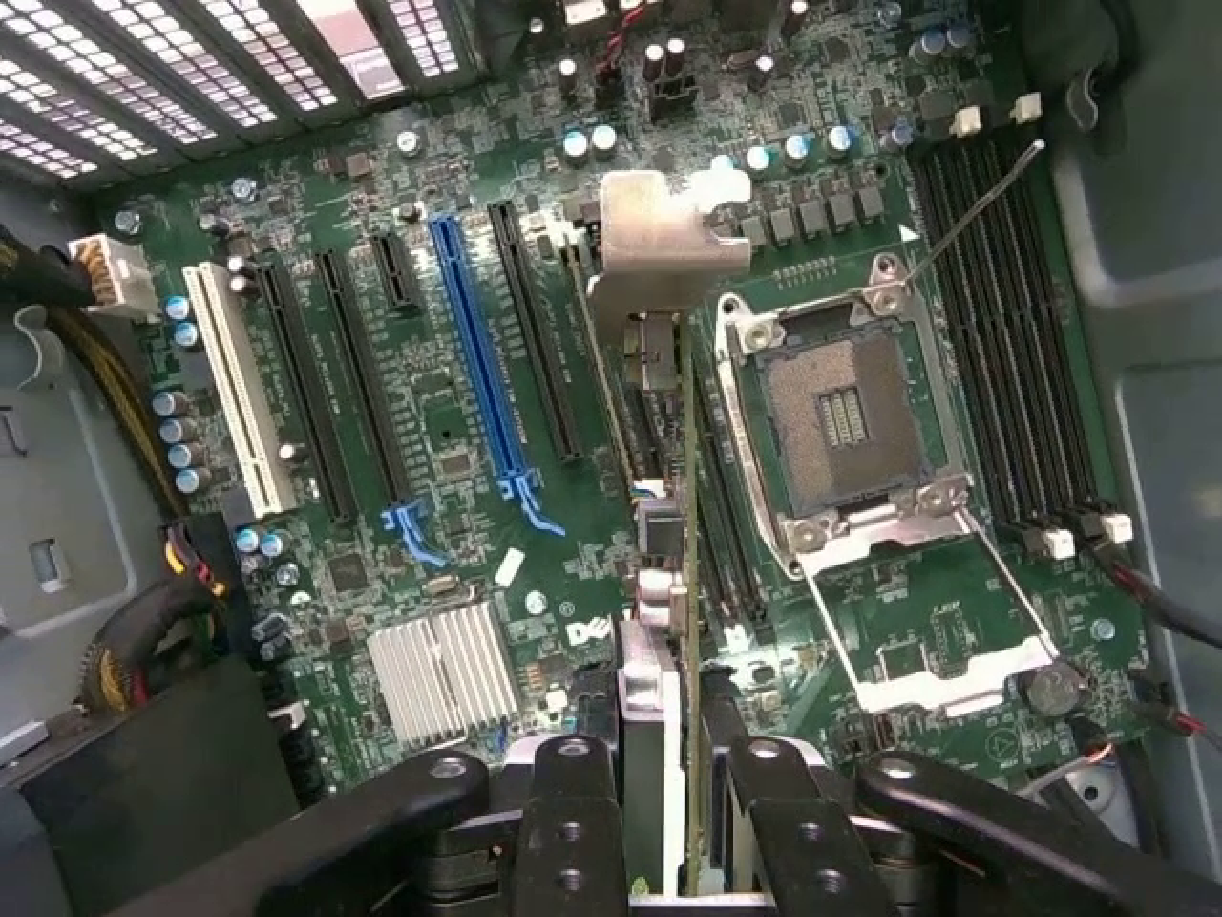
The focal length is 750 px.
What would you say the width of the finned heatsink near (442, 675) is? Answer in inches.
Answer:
Around 1.7 inches across.
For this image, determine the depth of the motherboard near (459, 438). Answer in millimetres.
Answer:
Roughly 263 millimetres.
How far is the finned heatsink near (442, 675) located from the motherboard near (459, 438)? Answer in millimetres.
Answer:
approx 82 millimetres
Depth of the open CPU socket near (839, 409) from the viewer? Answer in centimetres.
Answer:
26.1 centimetres from the camera.
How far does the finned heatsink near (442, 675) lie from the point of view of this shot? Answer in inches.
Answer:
10.3 inches or so.
